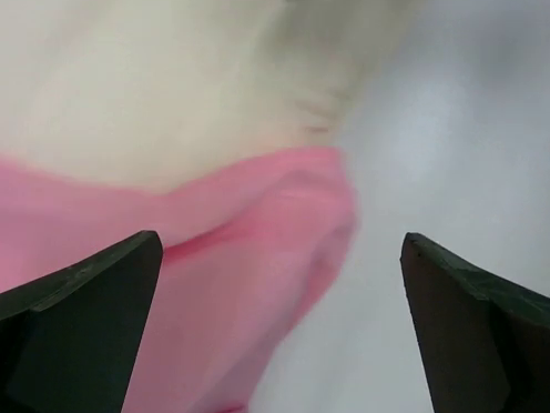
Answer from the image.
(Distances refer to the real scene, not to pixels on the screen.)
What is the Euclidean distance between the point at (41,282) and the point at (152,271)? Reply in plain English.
Around 47mm, point to point.
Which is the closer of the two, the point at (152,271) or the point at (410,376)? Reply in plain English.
Closer: the point at (152,271)
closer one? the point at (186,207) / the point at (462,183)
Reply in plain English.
The point at (186,207) is closer.
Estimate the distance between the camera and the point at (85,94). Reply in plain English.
Somewhere near 291mm.
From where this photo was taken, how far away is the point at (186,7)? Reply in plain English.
It's about 292mm away.
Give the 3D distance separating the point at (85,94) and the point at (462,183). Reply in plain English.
They're about 284mm apart.
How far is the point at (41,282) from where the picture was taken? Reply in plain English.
Looks like 103mm.
